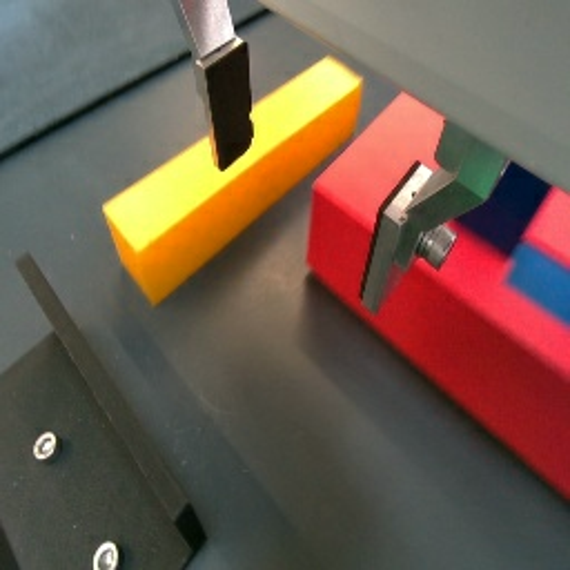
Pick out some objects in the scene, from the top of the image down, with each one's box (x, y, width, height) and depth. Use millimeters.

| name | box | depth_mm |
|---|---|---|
| yellow rectangular block | [102, 58, 259, 247] | 190 |
| red box | [307, 96, 263, 403] | 153 |
| black metal bracket | [0, 256, 205, 314] | 155 |

